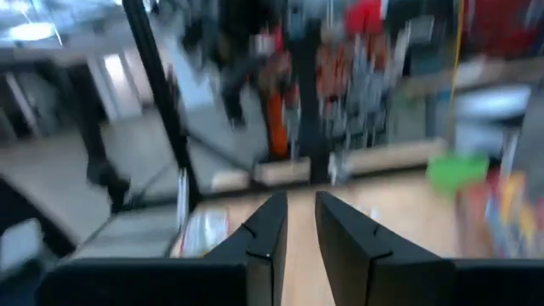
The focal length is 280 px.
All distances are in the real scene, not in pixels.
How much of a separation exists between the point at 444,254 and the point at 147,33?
720 mm

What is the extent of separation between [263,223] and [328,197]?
31mm

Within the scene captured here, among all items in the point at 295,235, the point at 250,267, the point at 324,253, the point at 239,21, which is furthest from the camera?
the point at 295,235

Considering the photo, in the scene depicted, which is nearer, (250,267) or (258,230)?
(250,267)

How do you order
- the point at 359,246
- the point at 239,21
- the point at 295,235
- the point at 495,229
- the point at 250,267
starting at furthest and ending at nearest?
the point at 295,235, the point at 495,229, the point at 239,21, the point at 359,246, the point at 250,267

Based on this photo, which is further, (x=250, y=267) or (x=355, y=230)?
(x=355, y=230)

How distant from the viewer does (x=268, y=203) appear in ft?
0.300

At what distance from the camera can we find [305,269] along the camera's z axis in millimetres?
445

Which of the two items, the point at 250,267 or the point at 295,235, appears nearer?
the point at 250,267

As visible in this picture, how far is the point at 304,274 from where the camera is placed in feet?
1.428

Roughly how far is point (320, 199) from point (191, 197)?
0.692m

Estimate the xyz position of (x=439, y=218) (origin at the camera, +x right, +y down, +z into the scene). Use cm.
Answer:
(29.3, 11.2, 47.8)

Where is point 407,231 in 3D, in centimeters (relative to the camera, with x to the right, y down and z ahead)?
(23.0, 13.3, 46.8)

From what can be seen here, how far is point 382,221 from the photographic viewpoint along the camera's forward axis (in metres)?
0.504

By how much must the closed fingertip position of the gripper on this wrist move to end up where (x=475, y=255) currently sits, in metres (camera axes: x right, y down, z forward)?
(0.285, 0.129, 0.287)

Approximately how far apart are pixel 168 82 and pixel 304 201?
0.436 meters

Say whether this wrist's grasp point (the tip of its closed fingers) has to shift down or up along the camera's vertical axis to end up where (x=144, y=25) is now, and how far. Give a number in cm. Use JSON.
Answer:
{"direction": "up", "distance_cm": 30.6}

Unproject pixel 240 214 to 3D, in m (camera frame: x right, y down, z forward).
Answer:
(-0.076, 0.136, 0.620)

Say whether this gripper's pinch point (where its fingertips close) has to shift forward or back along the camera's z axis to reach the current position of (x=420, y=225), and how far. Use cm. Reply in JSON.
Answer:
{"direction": "forward", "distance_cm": 36.4}

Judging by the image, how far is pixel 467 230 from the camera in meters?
0.428

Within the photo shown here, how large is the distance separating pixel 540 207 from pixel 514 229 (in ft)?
0.128

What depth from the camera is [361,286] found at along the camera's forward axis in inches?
2.50

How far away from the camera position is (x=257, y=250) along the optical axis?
0.061 metres

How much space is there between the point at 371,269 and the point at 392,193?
56.3cm

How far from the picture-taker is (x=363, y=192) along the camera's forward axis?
592 millimetres

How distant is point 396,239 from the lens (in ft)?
0.217

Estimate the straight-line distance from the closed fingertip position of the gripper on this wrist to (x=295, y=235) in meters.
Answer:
0.435
